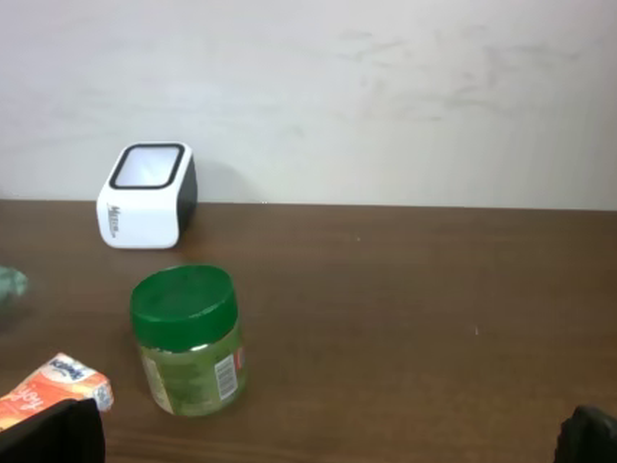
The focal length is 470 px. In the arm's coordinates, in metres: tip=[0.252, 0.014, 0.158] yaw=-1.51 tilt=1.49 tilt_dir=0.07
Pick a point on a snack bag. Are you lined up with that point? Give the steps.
Snack bag: pixel (64, 380)
Going straight down, the gripper lands: below the image
Error right in the image ≈ -0.176 m
Error up in the image ≈ 0.161 m
Image right, in the arm's axes = (cos(yaw), sin(yaw)) = (cos(-1.51), sin(-1.51)) = (0.061, -0.998)
Image up, in the arm's axes = (-sin(yaw), cos(yaw)) = (0.998, 0.061)
Move = error right * image right + error up * image up = -0.176 * (0.061, -0.998) + 0.161 * (0.998, 0.061) = (0.150, 0.185) m
Goal = tip + move = (0.252, 0.014) + (0.150, 0.185) = (0.402, 0.199) m
Length of the move = sqrt(0.150^2 + 0.185^2) = 0.238 m
Lined up (within 0.02 m)? 0.238 >= 0.02, so no
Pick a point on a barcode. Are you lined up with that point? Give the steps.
Barcode: pixel (225, 368)
Going straight down, the gripper lands: below the image
Error right in the image ≈ -0.068 m
Error up in the image ≈ 0.164 m
Image right, in the arm's axes = (cos(yaw), sin(yaw)) = (cos(-1.51), sin(-1.51)) = (0.061, -0.998)
Image up, in the arm's axes = (-sin(yaw), cos(yaw)) = (0.998, 0.061)
Move = error right * image right + error up * image up = -0.068 * (0.061, -0.998) + 0.164 * (0.998, 0.061) = (0.160, 0.078) m
Goal = tip + move = (0.252, 0.014) + (0.160, 0.078) = (0.412, 0.092) m
Length of the move = sqrt(0.160^2 + 0.078^2) = 0.178 m
Lined up (within 0.02 m)? 0.178 >= 0.02, so no
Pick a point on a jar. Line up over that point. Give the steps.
Jar: pixel (183, 300)
Going straight down, the gripper lands: below the image
Error right in the image ≈ -0.090 m
Error up in the image ≈ 0.174 m
Image right, in the arm's axes = (cos(yaw), sin(yaw)) = (cos(-1.51), sin(-1.51)) = (0.061, -0.998)
Image up, in the arm's axes = (-sin(yaw), cos(yaw)) = (0.998, 0.061)
Move = error right * image right + error up * image up = -0.090 * (0.061, -0.998) + 0.174 * (0.998, 0.061) = (0.168, 0.100) m
Goal = tip + move = (0.252, 0.014) + (0.168, 0.100) = (0.420, 0.114) m
Length of the move = sqrt(0.168^2 + 0.100^2) = 0.196 m
Lined up before the move (within 0.02 m)? 0.196 >= 0.02, so no
